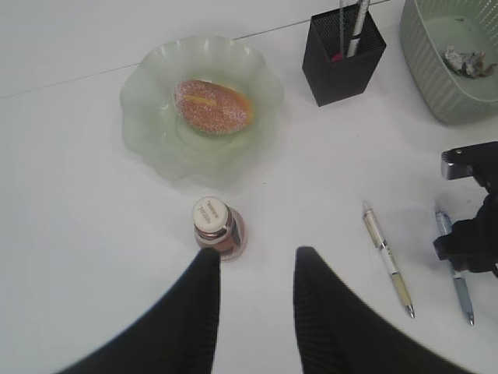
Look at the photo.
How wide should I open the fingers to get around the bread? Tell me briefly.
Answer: The breadth of the bread is about 0.064 meters.
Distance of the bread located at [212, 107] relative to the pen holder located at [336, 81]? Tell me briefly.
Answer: The pen holder located at [336, 81] and the bread located at [212, 107] are 0.166 meters apart.
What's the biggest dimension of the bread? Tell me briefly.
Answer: The actual length of the bread is close to 0.109 meters.
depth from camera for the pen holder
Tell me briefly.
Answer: The distance from the camera to the pen holder is 0.502 meters.
